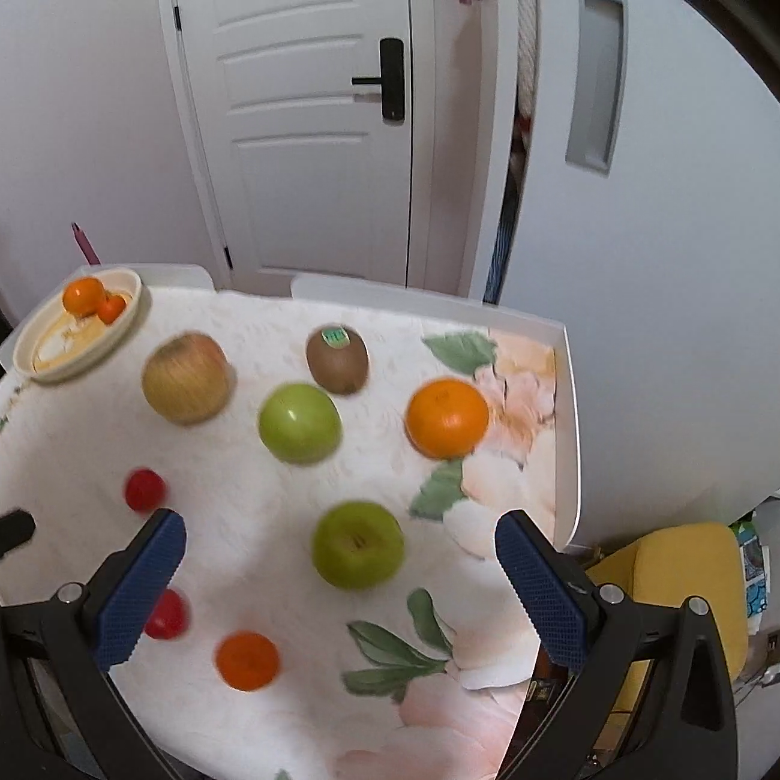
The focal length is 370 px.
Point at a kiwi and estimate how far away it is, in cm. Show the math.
Location: (338, 359)
Edges: (332, 325), (342, 396)
Size in pixels = √((342 − 332)² + (396 − 325)²) = 72 px
Physical size ≈ 5.7 cm
Depth = focal length × physical size ÷ size in pixels = 370 × 5.7 ÷ 72 = 29.3 cm
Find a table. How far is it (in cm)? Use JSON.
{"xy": [571, 432], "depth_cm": 22.1}
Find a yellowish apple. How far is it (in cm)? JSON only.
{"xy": [185, 380], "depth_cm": 24.4}
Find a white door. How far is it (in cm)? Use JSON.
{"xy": [313, 138], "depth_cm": 92.9}
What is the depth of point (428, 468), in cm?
25.1
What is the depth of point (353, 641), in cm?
18.3
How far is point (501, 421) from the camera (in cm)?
26.8
